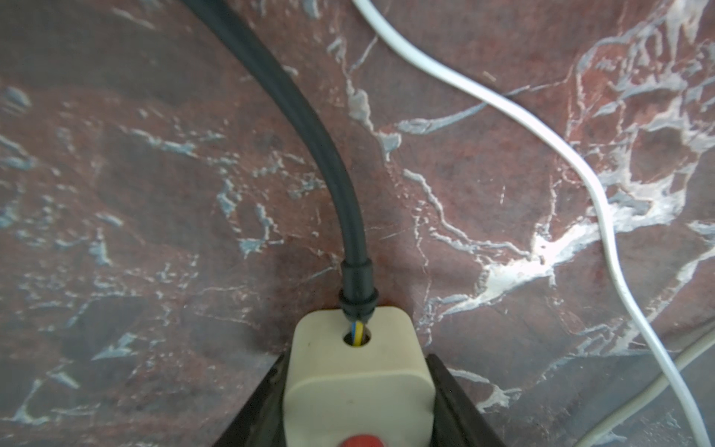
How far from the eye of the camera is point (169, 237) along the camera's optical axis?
8.0 centimetres

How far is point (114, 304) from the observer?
0.084m

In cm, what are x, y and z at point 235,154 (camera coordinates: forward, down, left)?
(7.6, -1.9, 3.7)

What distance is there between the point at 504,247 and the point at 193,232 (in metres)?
0.114

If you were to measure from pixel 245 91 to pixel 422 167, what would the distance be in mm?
59

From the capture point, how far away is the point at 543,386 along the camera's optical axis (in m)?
0.128

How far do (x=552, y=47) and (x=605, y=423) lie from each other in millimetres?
194

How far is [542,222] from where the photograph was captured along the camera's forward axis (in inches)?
3.92

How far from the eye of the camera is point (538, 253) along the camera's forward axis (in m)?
0.104

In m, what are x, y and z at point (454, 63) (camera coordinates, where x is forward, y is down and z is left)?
(0.078, -0.046, -0.030)

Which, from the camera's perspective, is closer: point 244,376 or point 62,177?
point 62,177

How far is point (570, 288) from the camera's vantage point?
112 millimetres

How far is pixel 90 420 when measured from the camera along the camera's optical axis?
9.5 cm

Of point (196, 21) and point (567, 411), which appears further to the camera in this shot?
point (567, 411)

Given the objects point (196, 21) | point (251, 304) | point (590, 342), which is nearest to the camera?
point (196, 21)

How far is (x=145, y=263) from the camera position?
0.082 metres

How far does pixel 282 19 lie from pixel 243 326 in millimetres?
94

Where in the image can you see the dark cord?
(310, 115)
